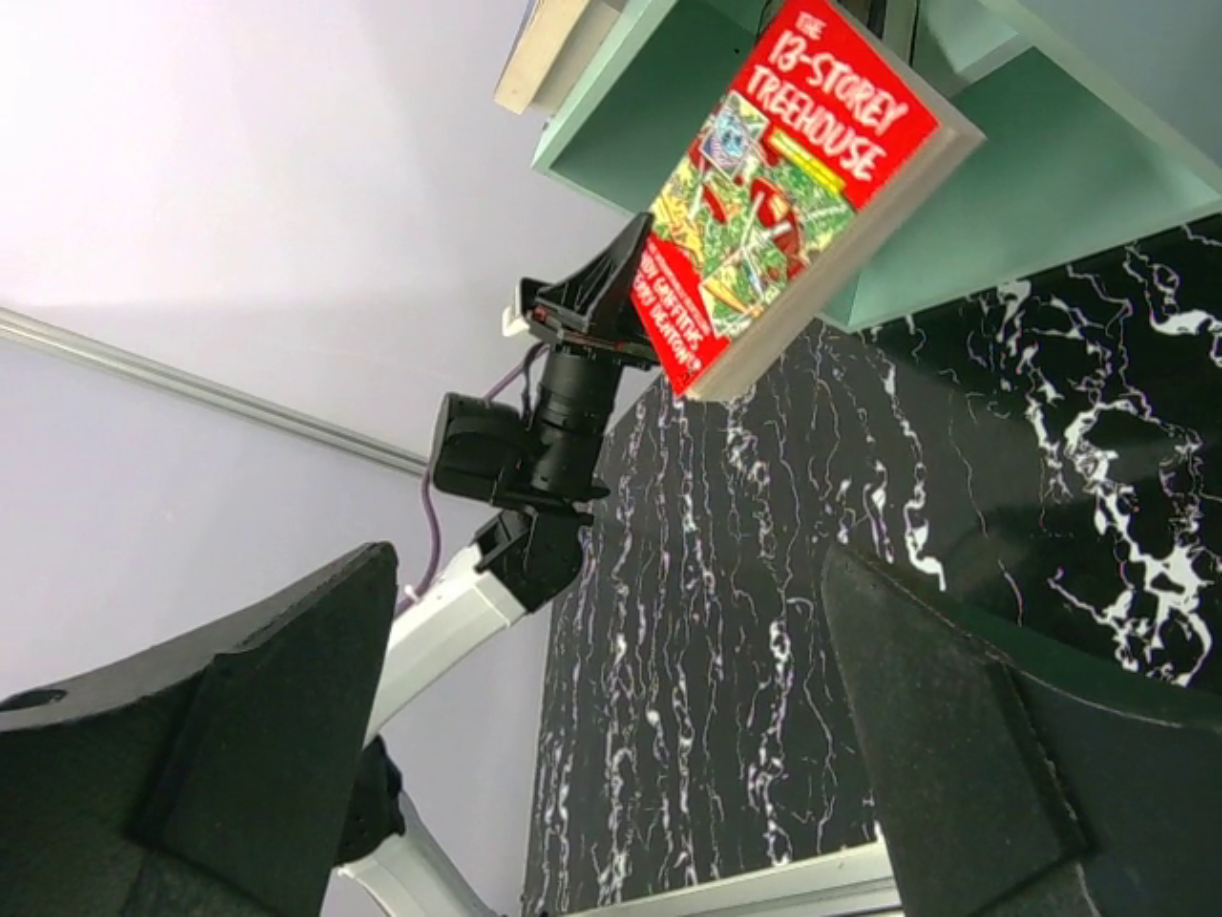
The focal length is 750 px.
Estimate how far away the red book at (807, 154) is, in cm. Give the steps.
True span ≈ 19.6 cm
Endpoints: (649, 331), (895, 57)
Span in the image = √((895 − 649)² + (331 − 57)²) = 368 px
Depth = focal length × true span / span in the image = 750 × 19.6 / 368 = 39.9 cm
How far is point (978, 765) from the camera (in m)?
0.086
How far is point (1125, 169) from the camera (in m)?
0.497
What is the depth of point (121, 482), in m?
1.053
